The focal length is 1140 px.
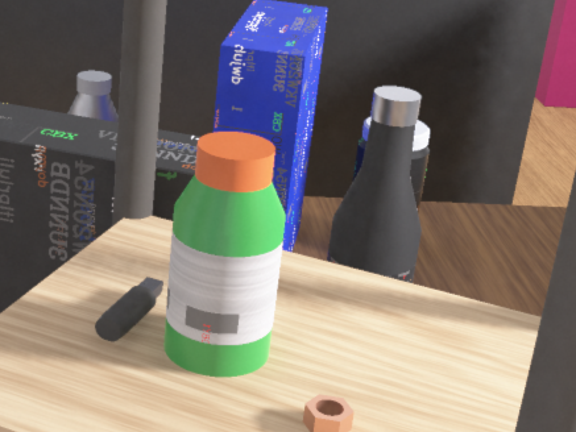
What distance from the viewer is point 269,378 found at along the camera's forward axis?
458 mm

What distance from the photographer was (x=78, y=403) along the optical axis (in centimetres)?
42.6

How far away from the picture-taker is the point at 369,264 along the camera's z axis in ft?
2.47

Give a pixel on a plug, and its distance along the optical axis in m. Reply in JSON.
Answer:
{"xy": [128, 310], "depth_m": 0.474}

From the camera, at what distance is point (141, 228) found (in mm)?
571

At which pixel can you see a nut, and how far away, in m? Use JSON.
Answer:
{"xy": [328, 416], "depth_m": 0.423}

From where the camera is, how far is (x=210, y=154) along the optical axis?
0.43 m

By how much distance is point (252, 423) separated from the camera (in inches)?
16.87

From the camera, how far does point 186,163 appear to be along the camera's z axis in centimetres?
60.5
